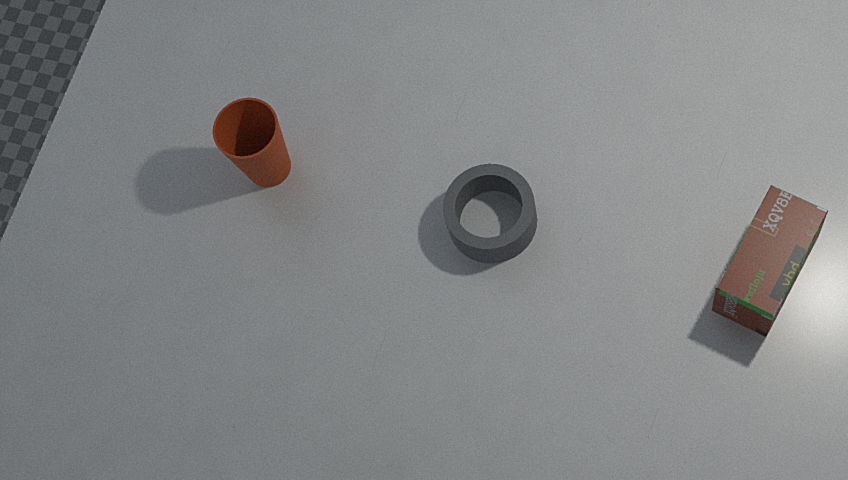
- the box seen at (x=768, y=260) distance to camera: 1.40m
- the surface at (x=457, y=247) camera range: 1.53m
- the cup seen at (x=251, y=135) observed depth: 1.58m
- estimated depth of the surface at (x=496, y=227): 1.54m
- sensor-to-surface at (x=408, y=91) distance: 1.62m
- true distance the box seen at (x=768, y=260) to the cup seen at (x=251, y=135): 0.61m
